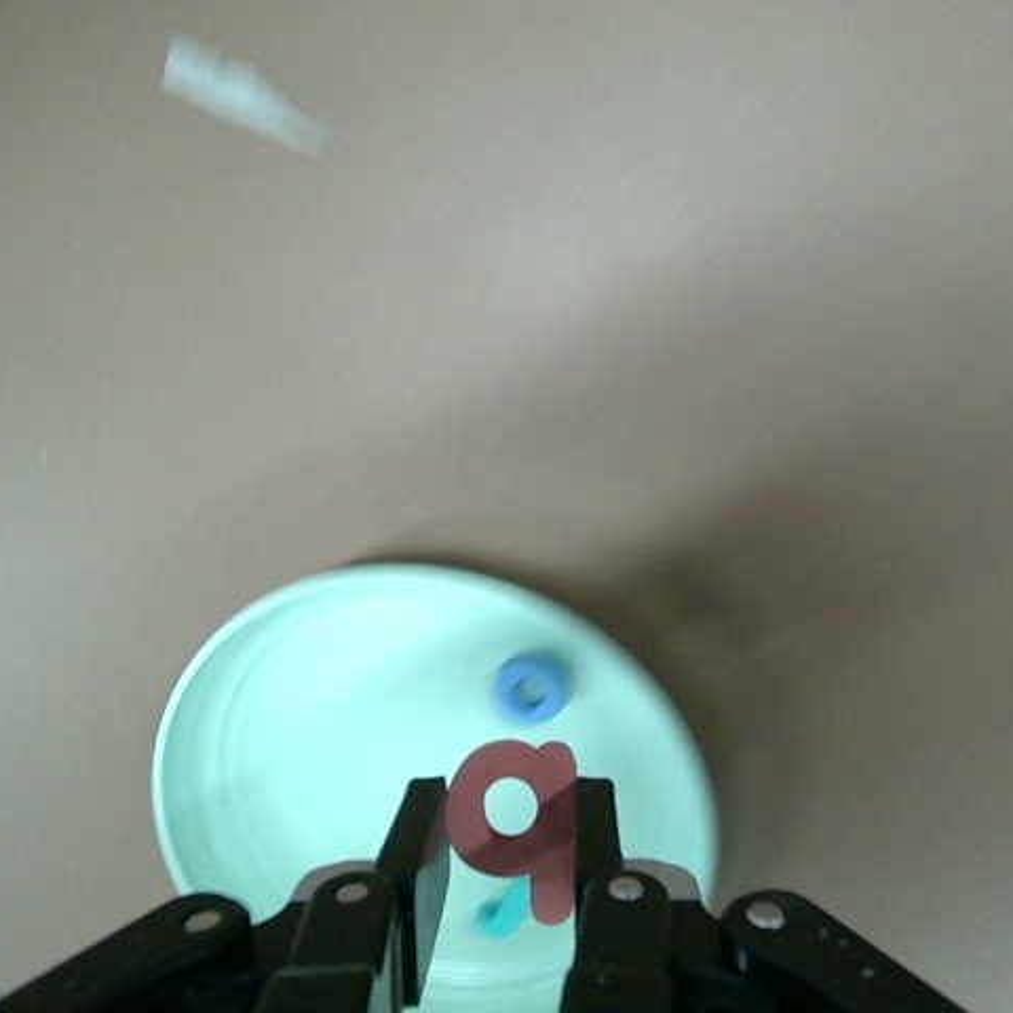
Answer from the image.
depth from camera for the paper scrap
25.1 cm.

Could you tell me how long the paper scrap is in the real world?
5.6 cm.

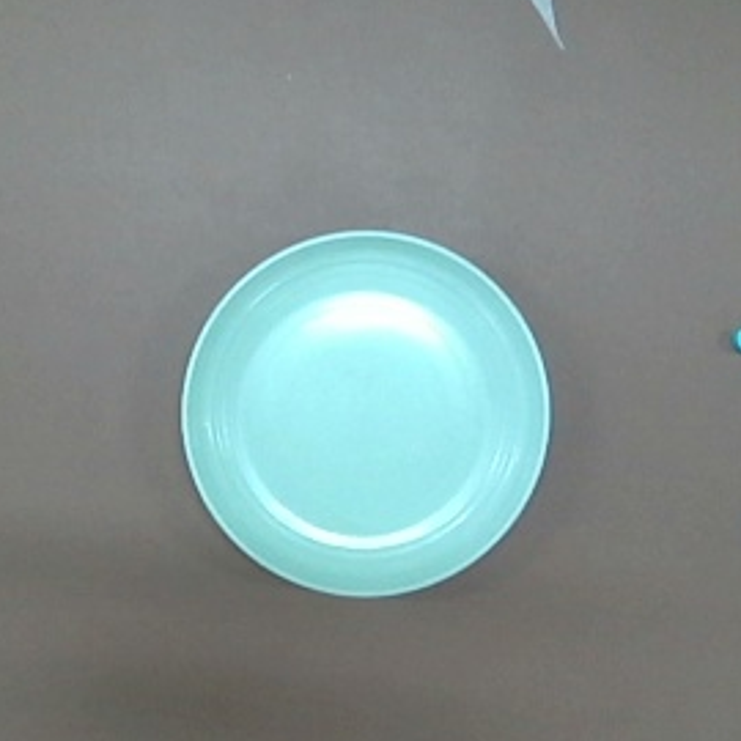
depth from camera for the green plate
59.4 cm.

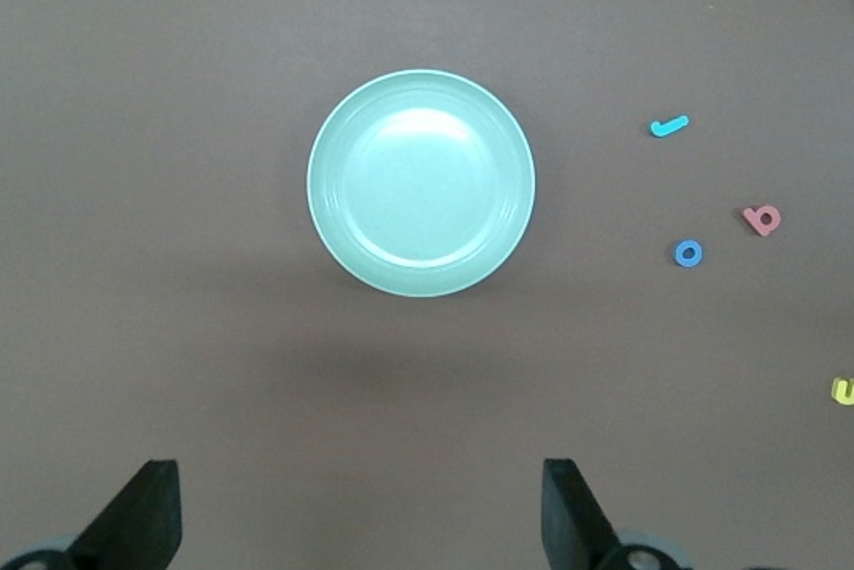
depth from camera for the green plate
55.4 cm.

